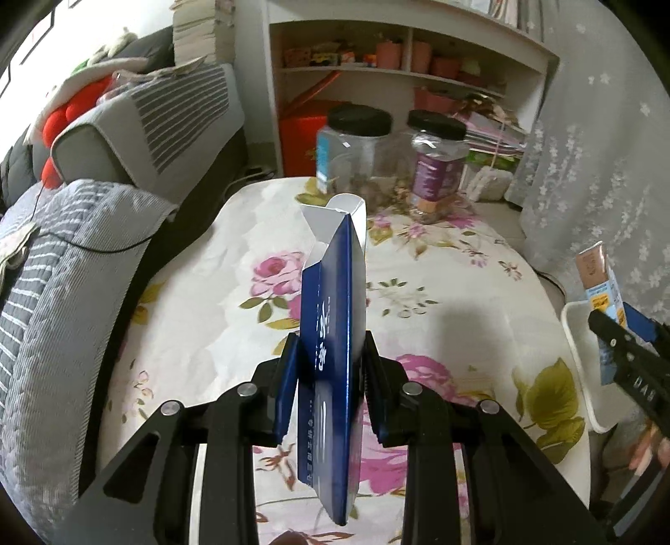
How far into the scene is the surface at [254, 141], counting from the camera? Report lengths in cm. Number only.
104.1
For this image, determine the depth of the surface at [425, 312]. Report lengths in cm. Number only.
28.9
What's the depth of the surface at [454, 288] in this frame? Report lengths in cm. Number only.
31.1
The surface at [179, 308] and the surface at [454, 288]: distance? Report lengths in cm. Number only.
36.1
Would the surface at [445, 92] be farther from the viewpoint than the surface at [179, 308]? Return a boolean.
true
